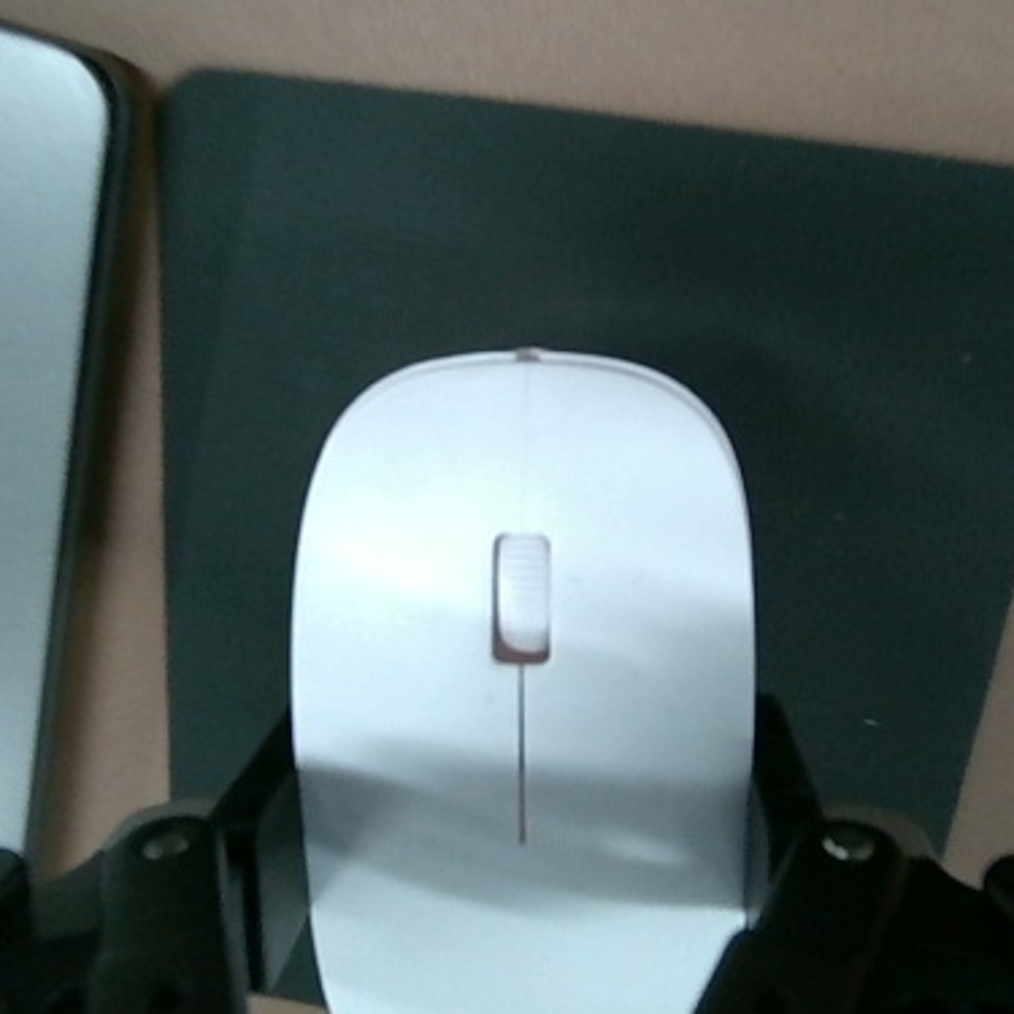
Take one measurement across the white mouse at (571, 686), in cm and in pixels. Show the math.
Physical size ≈ 5.8 cm
Edges: (293, 686), (753, 686)
Size in the image = 753 - 293 = 460 px
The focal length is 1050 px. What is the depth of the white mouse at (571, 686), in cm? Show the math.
Depth = focal length * physical size / size in the image = 1050 * 5.8 / 460 = 13.2 cm
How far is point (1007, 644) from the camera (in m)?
0.193
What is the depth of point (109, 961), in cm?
8.8
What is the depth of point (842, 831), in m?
0.118
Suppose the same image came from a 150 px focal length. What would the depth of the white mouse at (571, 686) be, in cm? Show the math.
Depth = focal length * physical size / size in the image = 150 * 5.8 / 460 = 1.9 cm
